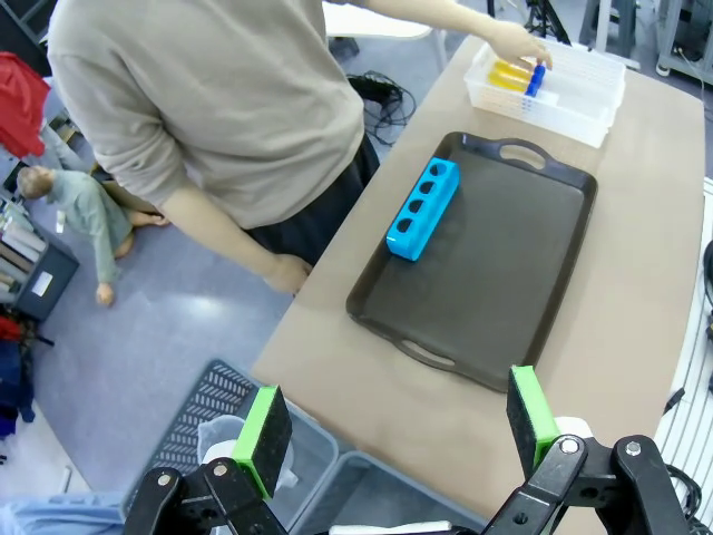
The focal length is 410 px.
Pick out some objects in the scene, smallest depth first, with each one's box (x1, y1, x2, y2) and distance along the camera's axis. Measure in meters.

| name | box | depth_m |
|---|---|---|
| gray plastic basket | [291, 451, 487, 535] | 0.501 |
| gray plastic basket | [123, 360, 339, 529] | 0.539 |
| dark brown serving tray | [346, 133, 597, 391] | 0.577 |
| blue block with holes | [387, 158, 460, 261] | 0.594 |
| black cable bundle | [702, 241, 713, 308] | 0.600 |
| clear plastic bin | [465, 40, 626, 148] | 0.686 |
| yellow plastic object | [488, 69, 528, 93] | 0.733 |
| yellow plastic object | [494, 59, 533, 82] | 0.735 |
| black cable bundle | [348, 71, 417, 146] | 2.036 |

